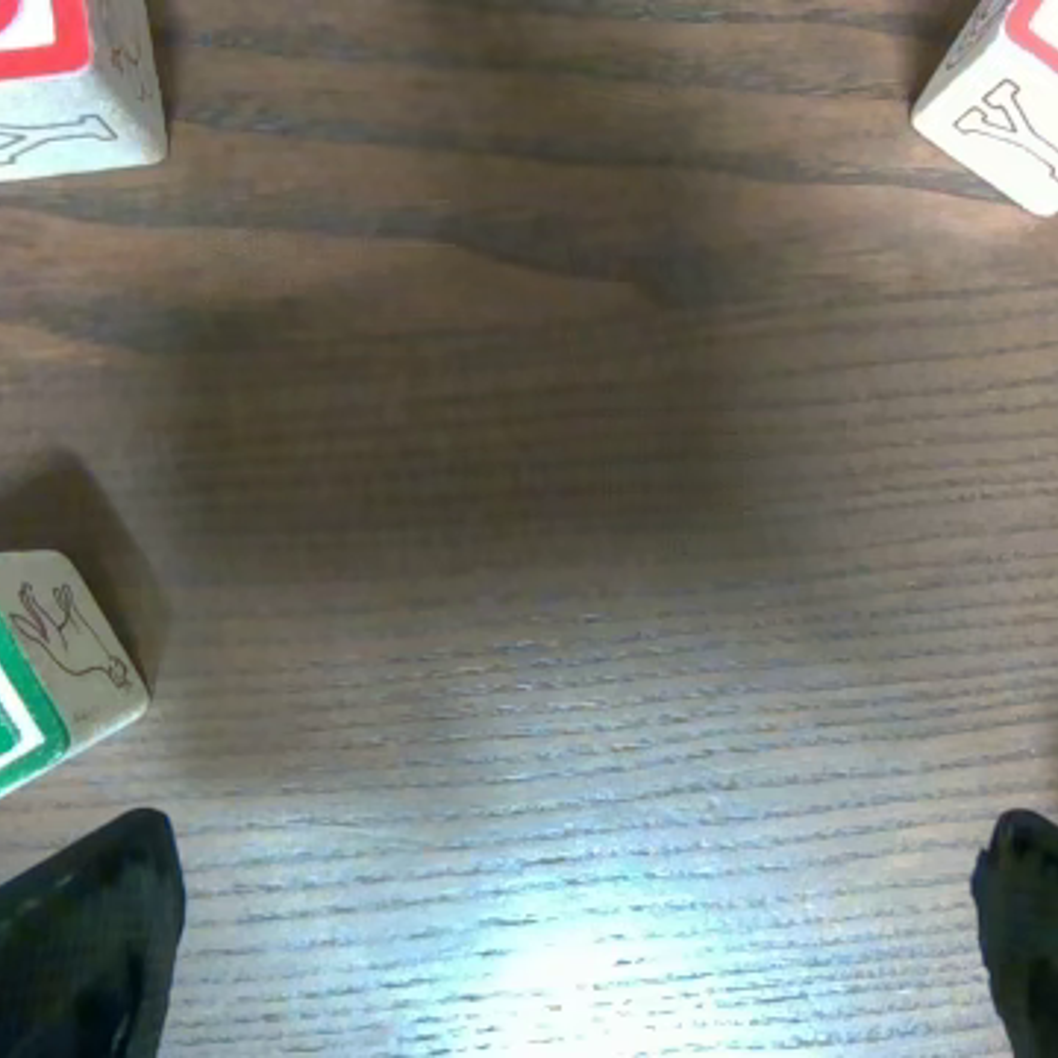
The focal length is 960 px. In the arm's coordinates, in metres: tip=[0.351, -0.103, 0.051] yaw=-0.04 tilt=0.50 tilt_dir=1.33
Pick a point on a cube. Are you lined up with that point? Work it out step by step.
Cube: at (13, 77)
Going straight down, the gripper lands at: (524, 750)
Offset right in the picture ≈ -0.067 m
Offset up in the picture ≈ 0.091 m
Picture right, in the arm's axes = (cos(yaw), sin(yaw)) = (cos(-0.04), sin(-0.04)) = (0.999, -0.040)
Picture up, in the arm's axes = (-sin(yaw), cos(yaw)) = (0.040, 0.999)
Move = offset right × picture right + offset up × picture up = -0.067 × (0.999, -0.040) + 0.091 × (0.040, 0.999) = (-0.063, 0.094) m
New position = tip + move = (0.351, -0.103) + (-0.063, 0.094) = (0.288, -0.009) m
Distance to move = √((-0.063)² + 0.094²) = 0.113 m
Lined up (within 0.02 m)? 0.113 ≥ 0.02, so no
